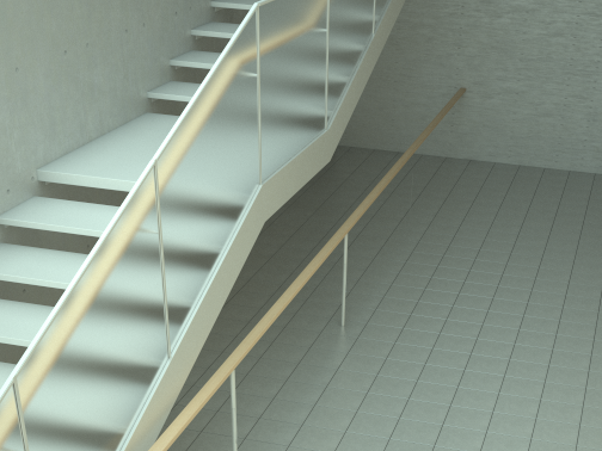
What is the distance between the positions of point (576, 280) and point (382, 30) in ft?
9.49

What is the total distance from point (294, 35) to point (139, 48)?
6.10 feet

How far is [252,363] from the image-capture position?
26.9 feet

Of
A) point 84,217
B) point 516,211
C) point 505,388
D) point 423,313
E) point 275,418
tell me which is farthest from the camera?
point 516,211

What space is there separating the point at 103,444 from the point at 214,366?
327 centimetres

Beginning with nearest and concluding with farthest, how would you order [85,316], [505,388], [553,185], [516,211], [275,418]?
[85,316] < [275,418] < [505,388] < [516,211] < [553,185]

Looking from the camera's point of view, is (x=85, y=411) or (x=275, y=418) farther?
(x=275, y=418)

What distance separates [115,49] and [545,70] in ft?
22.6

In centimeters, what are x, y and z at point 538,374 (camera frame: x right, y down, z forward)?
(189, 113, 812)

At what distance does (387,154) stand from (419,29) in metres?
1.51

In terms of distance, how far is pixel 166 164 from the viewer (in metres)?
5.44

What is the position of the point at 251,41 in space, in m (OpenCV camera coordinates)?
(-0.27, -0.99, 6.51)

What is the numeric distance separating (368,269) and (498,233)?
1.88 m

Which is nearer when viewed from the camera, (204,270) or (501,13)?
(204,270)

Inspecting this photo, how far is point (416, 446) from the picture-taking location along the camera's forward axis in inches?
275

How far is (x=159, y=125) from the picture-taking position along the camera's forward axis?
27.9 ft

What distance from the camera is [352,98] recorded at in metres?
8.89

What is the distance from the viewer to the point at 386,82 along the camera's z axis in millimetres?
14275

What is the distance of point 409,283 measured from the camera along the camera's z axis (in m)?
9.95

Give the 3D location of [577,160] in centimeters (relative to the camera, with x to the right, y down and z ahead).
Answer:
(354, -80, 1378)

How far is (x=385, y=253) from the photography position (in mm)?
10713

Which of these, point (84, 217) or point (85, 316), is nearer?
point (85, 316)

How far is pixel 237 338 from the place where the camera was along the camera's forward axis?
341 inches
